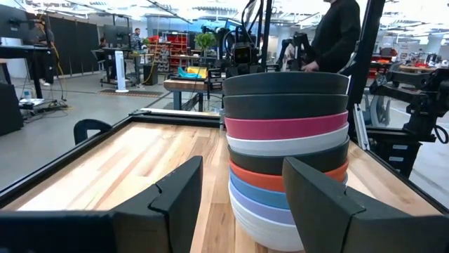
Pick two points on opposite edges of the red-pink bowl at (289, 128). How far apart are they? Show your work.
Physical size ≈ 12.2 cm
Edge pixels: (227, 129), (344, 123)
Apparent size = √((344 - 227)² + (129 - 123)²) = 117 px
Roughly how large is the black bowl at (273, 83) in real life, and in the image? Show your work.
Physical size ≈ 13.1 cm
Edge pixels: (223, 83), (348, 83)
Apparent size = 348 - 223 = 125 px
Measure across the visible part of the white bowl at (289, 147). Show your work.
Physical size ≈ 11.9 cm
Edge pixels: (232, 147), (345, 136)
Apparent size = √((345 - 232)² + (147 - 136)²) = 114 px
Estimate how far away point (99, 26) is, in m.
5.499
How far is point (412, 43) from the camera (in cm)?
448.1
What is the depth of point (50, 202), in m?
0.368
